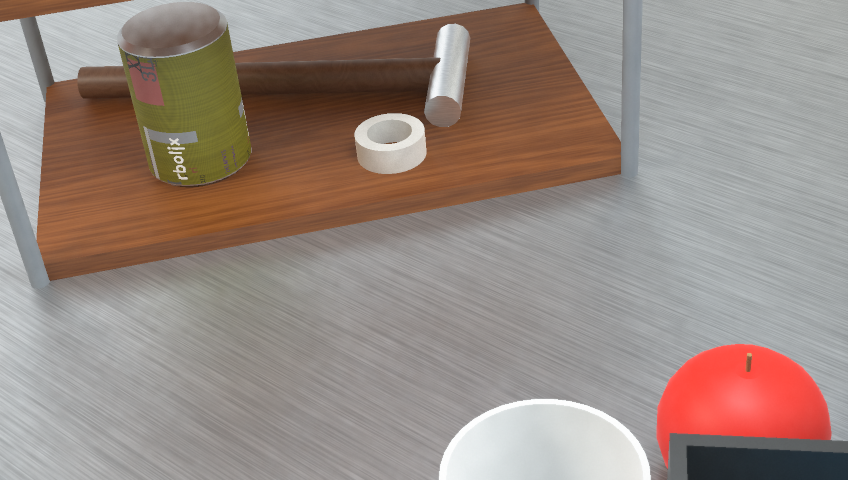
[INFO] range to the hammer at column 337, row 77: 95.6cm
[INFO] depth reading for the can at column 185, row 93: 83.7cm
[INFO] the spot at column 728, row 418 ↔ the can at column 185, row 93 distance: 42.8cm
[INFO] viewer distance to the spot at column 530, row 478: 59.4cm
[INFO] depth reading for the spot at column 22, row 189: 92.8cm
[INFO] larger camera distance the spot at column 611, row 378 or the spot at column 728, row 418: the spot at column 611, row 378
